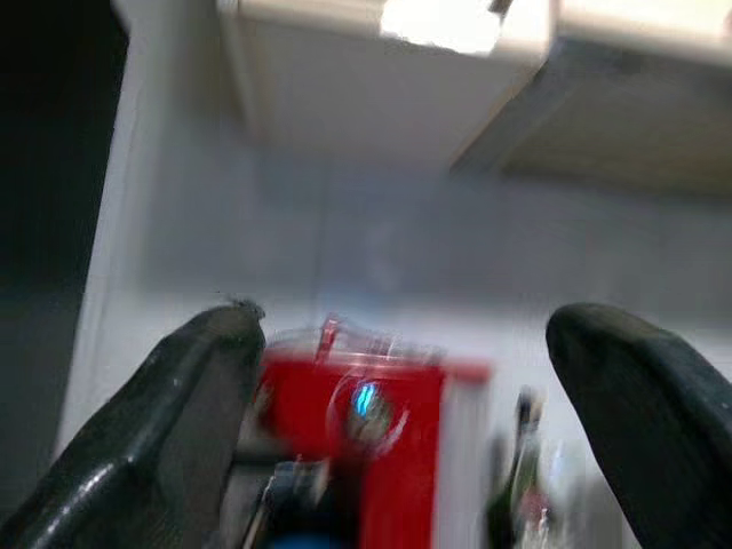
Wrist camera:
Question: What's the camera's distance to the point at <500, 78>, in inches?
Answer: 19 inches.

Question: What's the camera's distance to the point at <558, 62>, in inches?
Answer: 18 inches.

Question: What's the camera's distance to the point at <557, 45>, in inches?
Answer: 17 inches.

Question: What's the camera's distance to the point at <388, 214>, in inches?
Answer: 30 inches.

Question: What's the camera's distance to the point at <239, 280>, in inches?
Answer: 26 inches.

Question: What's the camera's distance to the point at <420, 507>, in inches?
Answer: 17 inches.

